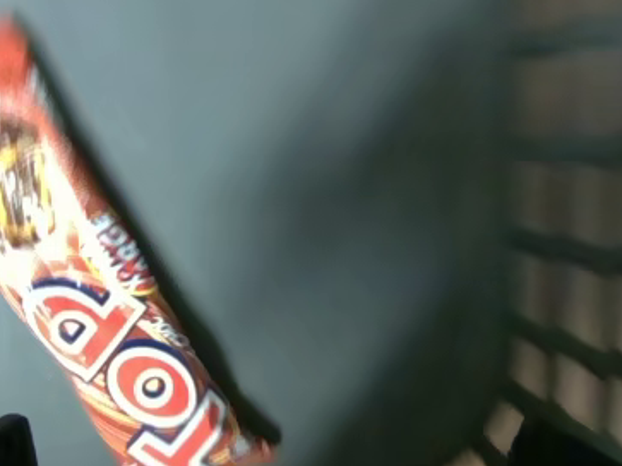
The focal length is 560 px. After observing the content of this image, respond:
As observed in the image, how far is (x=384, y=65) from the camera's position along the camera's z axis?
216 mm

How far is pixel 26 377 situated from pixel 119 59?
116 millimetres

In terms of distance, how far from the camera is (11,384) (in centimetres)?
18.7

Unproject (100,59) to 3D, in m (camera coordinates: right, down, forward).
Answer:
(-0.071, -0.059, 0.184)

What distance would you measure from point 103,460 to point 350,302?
0.111m

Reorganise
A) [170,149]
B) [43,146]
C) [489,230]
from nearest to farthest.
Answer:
[43,146] → [170,149] → [489,230]

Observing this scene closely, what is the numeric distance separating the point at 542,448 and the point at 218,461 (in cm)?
14.9

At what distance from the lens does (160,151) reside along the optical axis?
7.60 inches

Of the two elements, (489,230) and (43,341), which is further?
(489,230)

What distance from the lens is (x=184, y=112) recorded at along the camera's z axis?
0.195 m

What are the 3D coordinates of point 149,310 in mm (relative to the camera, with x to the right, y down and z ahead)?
(-55, 27, 187)

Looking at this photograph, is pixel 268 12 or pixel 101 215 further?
pixel 268 12

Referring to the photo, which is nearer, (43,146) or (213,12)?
(43,146)

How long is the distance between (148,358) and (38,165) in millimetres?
74

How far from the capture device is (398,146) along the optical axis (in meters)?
0.219

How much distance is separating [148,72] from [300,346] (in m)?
0.116

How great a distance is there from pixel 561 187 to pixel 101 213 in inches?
6.17

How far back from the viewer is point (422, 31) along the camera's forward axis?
217mm

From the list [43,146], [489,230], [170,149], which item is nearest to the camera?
[43,146]

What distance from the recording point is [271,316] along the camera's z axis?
0.696 ft

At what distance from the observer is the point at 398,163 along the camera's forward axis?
0.220 m

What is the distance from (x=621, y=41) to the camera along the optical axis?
17.3cm

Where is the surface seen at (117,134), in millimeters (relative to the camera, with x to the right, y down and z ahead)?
(-67, -34, 188)
